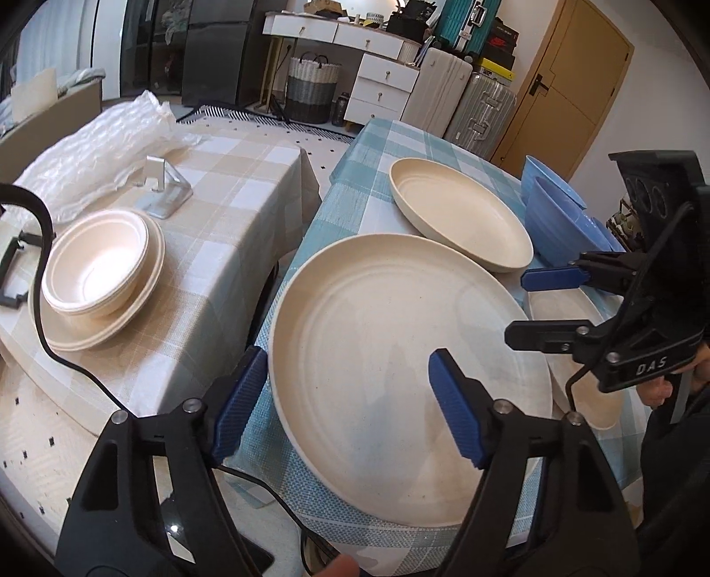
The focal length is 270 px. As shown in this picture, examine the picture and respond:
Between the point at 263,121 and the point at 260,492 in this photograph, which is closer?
the point at 260,492

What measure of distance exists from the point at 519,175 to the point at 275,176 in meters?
3.056

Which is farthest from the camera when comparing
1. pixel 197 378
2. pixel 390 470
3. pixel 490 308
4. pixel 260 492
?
pixel 197 378

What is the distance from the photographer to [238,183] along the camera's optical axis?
1.556 feet

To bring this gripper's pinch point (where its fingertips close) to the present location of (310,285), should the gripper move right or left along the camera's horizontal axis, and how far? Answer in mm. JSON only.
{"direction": "left", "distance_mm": 26}

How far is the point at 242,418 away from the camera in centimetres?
8.2

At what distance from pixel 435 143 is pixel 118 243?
29.27 inches

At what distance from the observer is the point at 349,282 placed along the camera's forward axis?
0.737 ft

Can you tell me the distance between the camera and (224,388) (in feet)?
0.264

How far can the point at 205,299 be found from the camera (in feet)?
1.004

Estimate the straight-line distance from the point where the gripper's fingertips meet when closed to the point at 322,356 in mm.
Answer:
56

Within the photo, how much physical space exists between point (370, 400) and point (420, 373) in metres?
0.048

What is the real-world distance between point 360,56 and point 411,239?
7.379ft

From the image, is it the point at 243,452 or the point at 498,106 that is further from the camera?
the point at 498,106

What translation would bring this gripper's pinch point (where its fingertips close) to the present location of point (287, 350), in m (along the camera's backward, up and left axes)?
(-0.033, -0.013, 0.037)

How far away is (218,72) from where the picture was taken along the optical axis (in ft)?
5.198

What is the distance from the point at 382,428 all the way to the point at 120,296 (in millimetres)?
273

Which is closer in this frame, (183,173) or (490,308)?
(490,308)

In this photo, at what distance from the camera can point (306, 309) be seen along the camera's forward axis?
19.1 cm

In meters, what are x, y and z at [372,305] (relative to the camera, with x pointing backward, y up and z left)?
(-0.223, -0.025, -0.021)

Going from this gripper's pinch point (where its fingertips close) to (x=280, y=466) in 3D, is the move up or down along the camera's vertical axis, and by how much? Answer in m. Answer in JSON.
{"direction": "down", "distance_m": 0.079}

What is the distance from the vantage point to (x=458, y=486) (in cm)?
13.4

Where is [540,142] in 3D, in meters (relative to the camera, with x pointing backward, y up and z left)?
(-2.142, 1.454, -2.107)

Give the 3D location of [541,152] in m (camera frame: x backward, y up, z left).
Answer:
(-2.219, 1.373, -2.157)

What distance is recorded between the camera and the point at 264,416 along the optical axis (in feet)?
0.479

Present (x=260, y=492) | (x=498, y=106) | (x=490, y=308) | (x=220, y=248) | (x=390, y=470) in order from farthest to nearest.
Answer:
(x=498, y=106) → (x=220, y=248) → (x=490, y=308) → (x=390, y=470) → (x=260, y=492)

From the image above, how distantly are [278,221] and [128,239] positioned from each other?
13.54 inches
